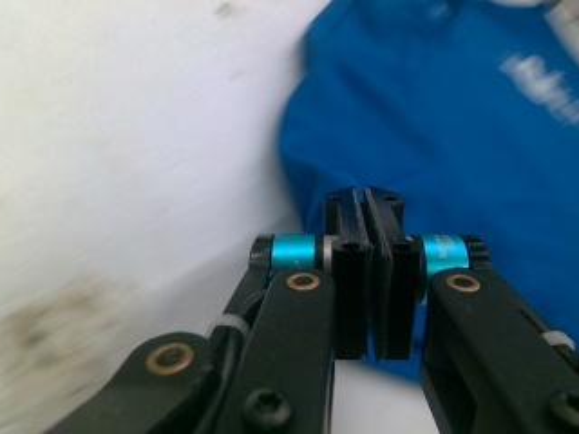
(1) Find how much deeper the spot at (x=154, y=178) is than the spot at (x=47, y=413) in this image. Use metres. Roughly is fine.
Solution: 0.04 metres.
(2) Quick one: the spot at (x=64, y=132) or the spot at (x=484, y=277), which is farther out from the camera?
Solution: The spot at (x=64, y=132) is further.
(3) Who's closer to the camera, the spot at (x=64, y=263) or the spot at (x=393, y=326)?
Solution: The spot at (x=393, y=326).
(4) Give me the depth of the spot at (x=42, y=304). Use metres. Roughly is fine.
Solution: Depth: 0.10 metres.
